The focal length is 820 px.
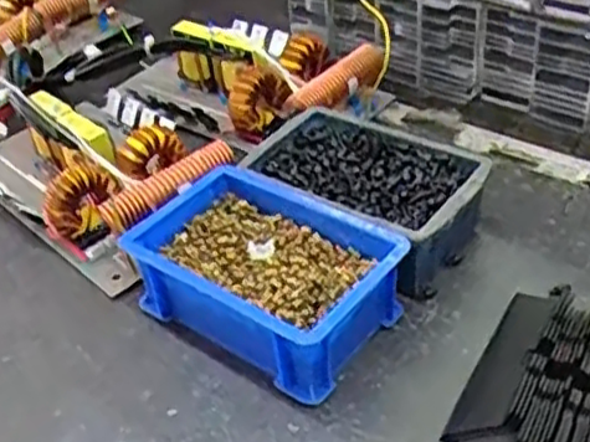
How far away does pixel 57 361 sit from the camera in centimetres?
47.1

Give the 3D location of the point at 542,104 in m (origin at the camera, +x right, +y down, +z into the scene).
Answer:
(0.197, -0.092, 0.656)

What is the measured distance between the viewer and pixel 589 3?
581 mm

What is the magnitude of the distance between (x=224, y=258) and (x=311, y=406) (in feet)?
0.35

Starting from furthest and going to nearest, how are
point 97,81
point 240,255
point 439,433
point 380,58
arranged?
point 97,81 > point 380,58 > point 240,255 > point 439,433

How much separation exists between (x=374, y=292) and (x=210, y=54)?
0.32 m

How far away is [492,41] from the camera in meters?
0.67

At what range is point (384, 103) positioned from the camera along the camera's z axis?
0.68 m

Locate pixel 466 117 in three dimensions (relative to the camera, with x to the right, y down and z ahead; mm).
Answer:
(139, -84, 667)

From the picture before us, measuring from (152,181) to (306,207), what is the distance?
0.10m

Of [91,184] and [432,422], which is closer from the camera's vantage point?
[432,422]

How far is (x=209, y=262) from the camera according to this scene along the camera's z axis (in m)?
0.49

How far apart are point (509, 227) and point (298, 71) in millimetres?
222

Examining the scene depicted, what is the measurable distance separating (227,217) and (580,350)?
0.730ft

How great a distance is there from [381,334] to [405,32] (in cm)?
32.2

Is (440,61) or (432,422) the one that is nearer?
(432,422)

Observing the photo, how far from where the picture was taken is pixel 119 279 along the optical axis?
0.53 metres

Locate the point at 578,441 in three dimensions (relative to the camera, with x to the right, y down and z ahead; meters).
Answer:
(0.131, 0.102, 0.382)

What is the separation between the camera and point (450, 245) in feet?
1.76

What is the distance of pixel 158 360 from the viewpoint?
1.564ft

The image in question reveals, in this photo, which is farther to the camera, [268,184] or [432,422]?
[268,184]

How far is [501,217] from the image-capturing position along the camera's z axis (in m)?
0.56

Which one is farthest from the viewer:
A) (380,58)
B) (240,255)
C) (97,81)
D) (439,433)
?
(97,81)
